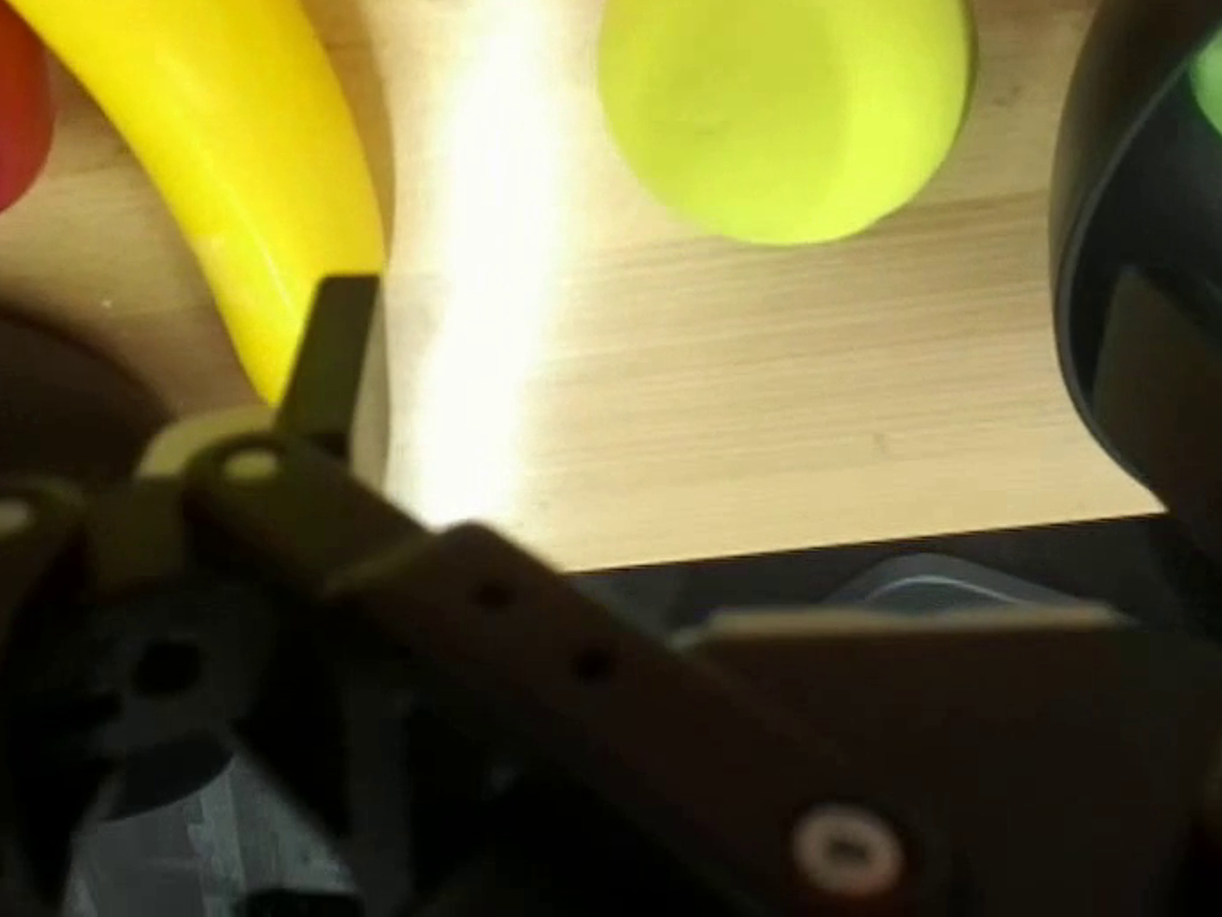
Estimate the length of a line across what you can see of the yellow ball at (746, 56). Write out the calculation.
True size ≈ 5.4 cm
Endpoints: (599, 56), (968, 56)
Size in the image = 968 - 599 = 369 px
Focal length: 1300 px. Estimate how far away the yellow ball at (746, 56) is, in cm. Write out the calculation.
Depth = focal length * true size / size in the image = 1300 * 5.4 / 369 = 19.0 cm
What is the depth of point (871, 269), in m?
0.276
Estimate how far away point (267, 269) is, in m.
0.232
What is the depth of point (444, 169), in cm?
26.5
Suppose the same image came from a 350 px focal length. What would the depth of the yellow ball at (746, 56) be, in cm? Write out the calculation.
Depth = focal length * true size / size in the image = 350 * 5.4 / 369 = 5.1 cm
